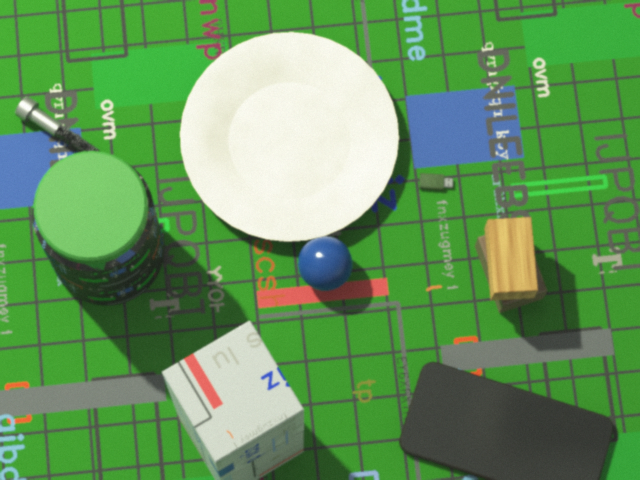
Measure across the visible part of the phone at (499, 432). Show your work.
Real size ~ 15.6 cm
Endpoints: (410, 404), (603, 465)
Size in pixels = sqrt((603 - 410)**2 + (465 - 404)**2) = 202 px
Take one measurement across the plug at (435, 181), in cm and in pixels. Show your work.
Real size ~ 2.6 cm
Endpoints: (420, 180), (452, 183)
Size in pixels = sqrt((452 - 420)**2 + (183 - 180)**2) = 32 px
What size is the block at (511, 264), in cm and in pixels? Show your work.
Real size ~ 6.1 cm
Endpoints: (507, 219), (514, 298)
Size in pixels = sqrt((514 - 507)**2 + (298 - 219)**2) = 79 px
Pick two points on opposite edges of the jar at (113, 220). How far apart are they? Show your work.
Real size ~ 8.7 cm
Endpoints: (46, 254), (152, 201)
Size in pixels = sqrt((152 - 46)**2 + (254 - 201)**2) = 119 px
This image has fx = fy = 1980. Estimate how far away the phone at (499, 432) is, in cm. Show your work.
Depth = focal length * real size / size in pixels = 1980 * 15.6 / 202 = 152.9 cm
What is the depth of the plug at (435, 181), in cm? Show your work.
Depth = focal length * real size / size in pixels = 1980 * 2.6 / 32 = 160.9 cm
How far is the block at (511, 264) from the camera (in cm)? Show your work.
Depth = focal length * real size / size in pixels = 1980 * 6.1 / 79 = 152.9 cm
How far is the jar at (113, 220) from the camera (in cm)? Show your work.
Depth = focal length * real size / size in pixels = 1980 * 8.7 / 119 = 144.8 cm
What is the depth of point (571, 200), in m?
1.588
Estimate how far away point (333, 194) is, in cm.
157.8
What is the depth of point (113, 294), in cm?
152.2
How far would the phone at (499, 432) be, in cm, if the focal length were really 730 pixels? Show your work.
Depth = focal length * real size / size in pixels = 730 * 15.6 / 202 = 56.4 cm
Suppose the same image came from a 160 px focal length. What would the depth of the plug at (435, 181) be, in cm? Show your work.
Depth = focal length * real size / size in pixels = 160 * 2.6 / 32 = 13.0 cm
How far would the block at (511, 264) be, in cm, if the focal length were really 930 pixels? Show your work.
Depth = focal length * real size / size in pixels = 930 * 6.1 / 79 = 71.8 cm
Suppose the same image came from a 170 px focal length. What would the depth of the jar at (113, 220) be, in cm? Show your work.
Depth = focal length * real size / size in pixels = 170 * 8.7 / 119 = 12.4 cm
